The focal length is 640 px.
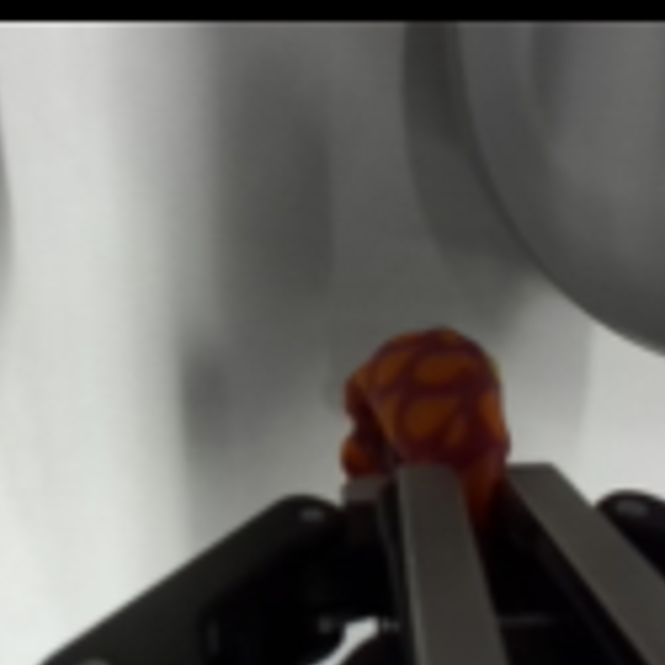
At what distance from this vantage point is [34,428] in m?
0.214

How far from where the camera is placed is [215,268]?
209 mm

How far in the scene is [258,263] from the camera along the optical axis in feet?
0.689

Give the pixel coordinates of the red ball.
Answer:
(428,406)

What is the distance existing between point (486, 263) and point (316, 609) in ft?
0.467

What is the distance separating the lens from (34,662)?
0.767 feet

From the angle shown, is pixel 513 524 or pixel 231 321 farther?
pixel 231 321

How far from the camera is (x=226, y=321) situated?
0.213 meters

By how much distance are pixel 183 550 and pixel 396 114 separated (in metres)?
0.167

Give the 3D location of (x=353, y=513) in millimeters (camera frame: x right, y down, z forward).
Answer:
(4, 32, 113)

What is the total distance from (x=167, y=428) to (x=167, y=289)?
0.159 feet

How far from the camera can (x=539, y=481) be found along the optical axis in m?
0.115

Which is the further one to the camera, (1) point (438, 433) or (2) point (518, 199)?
(2) point (518, 199)

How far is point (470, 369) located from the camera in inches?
5.14

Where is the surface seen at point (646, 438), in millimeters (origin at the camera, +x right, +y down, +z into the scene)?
(114, 39, 239)

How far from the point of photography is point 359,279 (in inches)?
8.45

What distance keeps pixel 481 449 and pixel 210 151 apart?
0.425 ft
